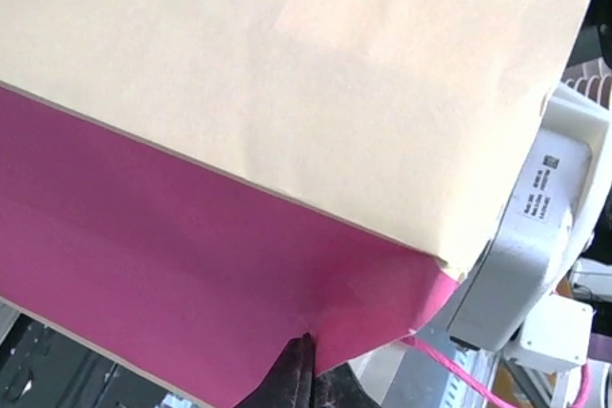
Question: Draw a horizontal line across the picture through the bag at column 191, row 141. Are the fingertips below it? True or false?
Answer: True.

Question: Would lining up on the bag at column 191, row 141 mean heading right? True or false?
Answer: False.

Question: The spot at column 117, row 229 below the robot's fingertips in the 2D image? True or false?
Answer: False.

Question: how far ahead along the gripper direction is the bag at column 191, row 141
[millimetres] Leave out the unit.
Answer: 7

